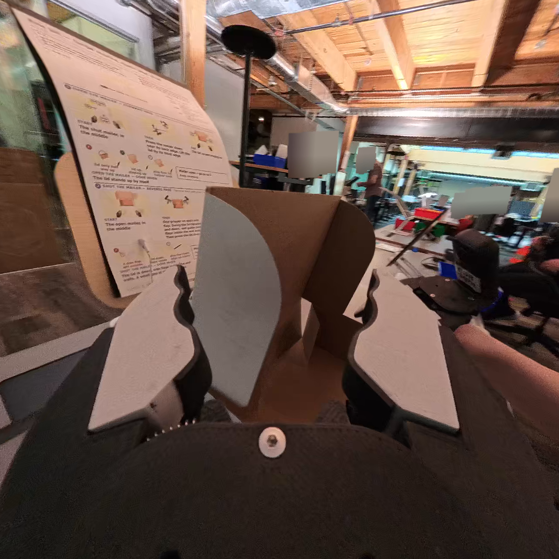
- does the spot at 43,271 sit further than 0.9 m away from the lens
- yes
- The spot at 217,381 or the spot at 330,193: which one is nearer the camera?
- The nearer one is the spot at 217,381.
- Say whether the spot at 465,22 is located less than 1 m from the camera that shot this.
- no
- Nearer to camera: the spot at 326,33, or the spot at 205,315?
- That's the spot at 205,315.
- Q: distance between the spot at 326,33 and the spot at 465,22?
- ~2.1 m
- Are the camera and the spot at 230,409 separated by more than 0.21 m?
- yes
- What's the as-the-crow-flies distance from the spot at 217,381 to the spot at 330,193?
- Straight line: 3.6 m.
